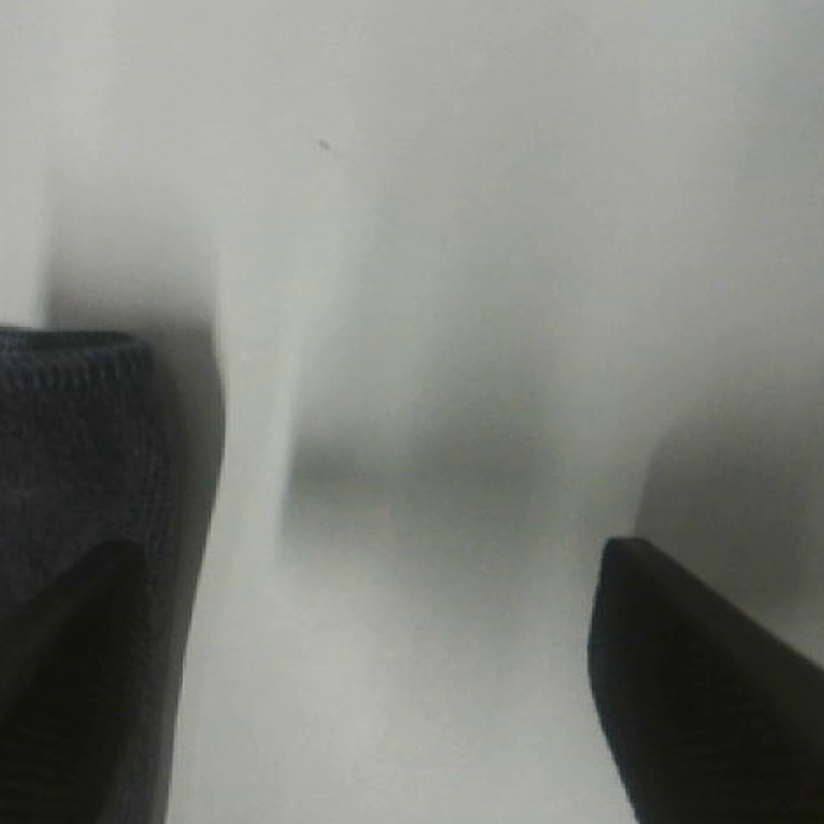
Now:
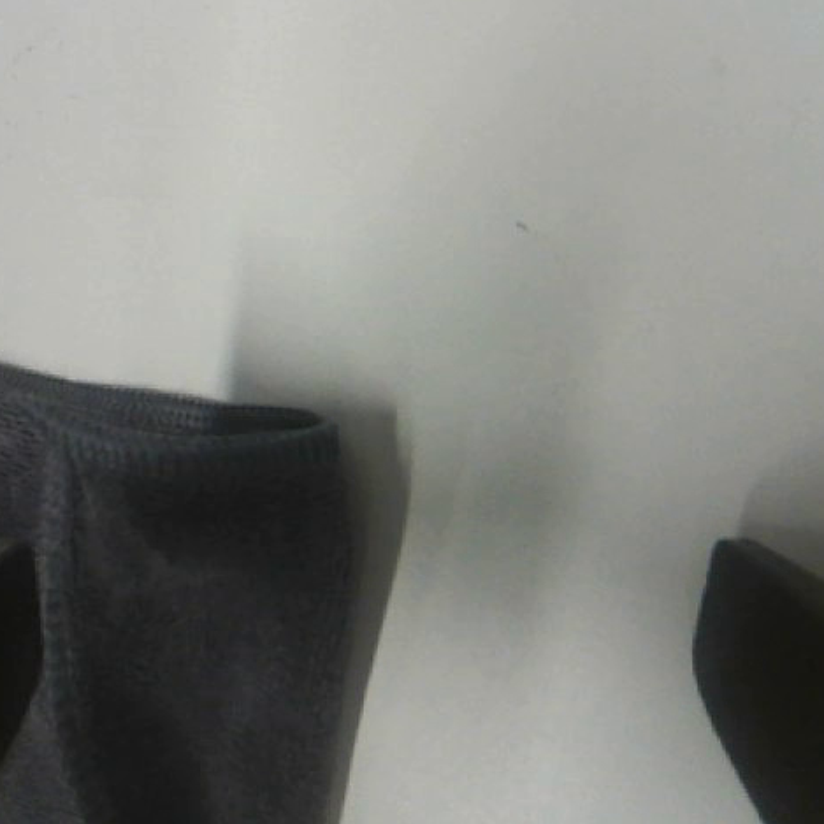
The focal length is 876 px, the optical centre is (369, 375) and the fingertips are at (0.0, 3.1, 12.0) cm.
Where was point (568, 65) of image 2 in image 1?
out of view
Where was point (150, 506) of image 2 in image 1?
out of view
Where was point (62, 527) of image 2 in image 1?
out of view
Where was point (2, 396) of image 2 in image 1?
out of view
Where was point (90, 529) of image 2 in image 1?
out of view
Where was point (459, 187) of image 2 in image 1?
[263, 107]
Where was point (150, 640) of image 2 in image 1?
out of view
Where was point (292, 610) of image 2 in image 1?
[112, 522]
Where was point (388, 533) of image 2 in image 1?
[209, 442]
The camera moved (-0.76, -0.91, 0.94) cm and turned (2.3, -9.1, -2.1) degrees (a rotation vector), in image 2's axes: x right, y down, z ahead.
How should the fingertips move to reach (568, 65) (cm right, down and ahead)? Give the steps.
Match in image 1: out of view, so can't triangulate
Estimated depth ≈ 13.8 cm
Right of the camera = (x - centre x) × depth / focal length = (568 - 369) × 13.8 / 876 = 3.1 cm
Down from the camera = (y - centre y) × depth / focal length = (65 - 375) × 13.8 / 876 = -4.9 cm
From the fingertips = (right, down, depth) - fingertips = (3.1, -4.9, 13.8) - (0.0, 3.1, 12.0) = (3.1, -8.0, 1.8) cm
Between the fingers? no
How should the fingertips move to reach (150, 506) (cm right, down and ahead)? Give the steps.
Match in image 1: out of view, so can't triangulate
Estimated depth ≈ 14.6 cm
Right of the camera = (x - centre x) × depth / focal length = (150 - 369) × 14.6 / 876 = -3.6 cm
Down from the camera = (y - centre y) × depth / focal length = (506 - 375) × 14.6 / 876 = 2.2 cm
From the fingertips = (right, down, depth) - fingertips = (-3.6, 2.2, 14.6) - (0.0, 3.1, 12.0) = (-3.6, -0.9, 2.6) cm
Between the fingers? no
